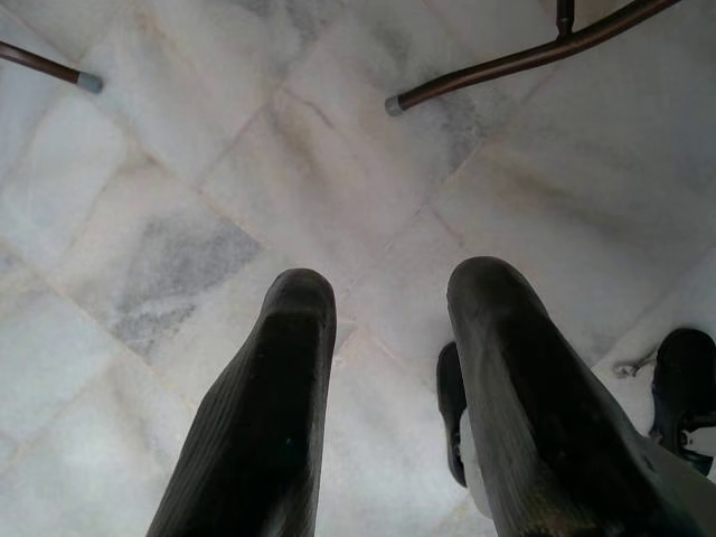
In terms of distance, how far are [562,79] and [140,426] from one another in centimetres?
79.6

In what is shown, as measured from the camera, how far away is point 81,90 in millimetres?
700

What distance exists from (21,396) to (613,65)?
3.290ft

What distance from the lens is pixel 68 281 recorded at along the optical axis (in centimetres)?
69.5

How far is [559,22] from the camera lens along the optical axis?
1.634 feet

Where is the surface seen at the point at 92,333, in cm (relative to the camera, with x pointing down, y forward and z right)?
(9.6, 69.0, -41.1)

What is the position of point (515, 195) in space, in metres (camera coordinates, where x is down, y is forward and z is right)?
(-0.107, 0.640, 0.217)

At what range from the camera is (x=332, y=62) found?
0.665 m

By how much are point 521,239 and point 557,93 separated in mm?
213

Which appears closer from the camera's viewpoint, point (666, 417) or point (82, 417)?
point (666, 417)

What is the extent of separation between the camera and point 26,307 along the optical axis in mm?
701

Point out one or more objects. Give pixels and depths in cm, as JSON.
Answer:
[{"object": "dark metal table leg", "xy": [526, 57], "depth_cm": 50.9}, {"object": "pale marble floor", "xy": [203, 168], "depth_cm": 67.9}]

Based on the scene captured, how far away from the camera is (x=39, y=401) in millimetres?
698

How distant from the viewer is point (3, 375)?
70.4cm

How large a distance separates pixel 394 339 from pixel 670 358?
374mm

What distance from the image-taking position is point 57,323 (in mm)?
696
